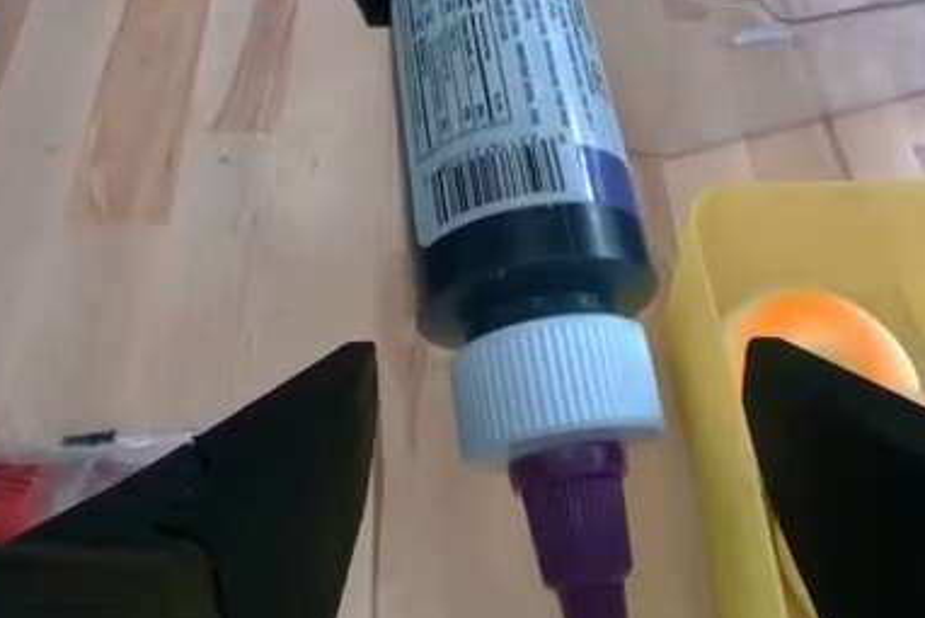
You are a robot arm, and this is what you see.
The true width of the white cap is 0.6 inches.
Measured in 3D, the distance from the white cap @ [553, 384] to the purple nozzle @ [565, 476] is 0.4 inches.
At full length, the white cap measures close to 1.0 inches.
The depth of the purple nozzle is 3.7 inches.
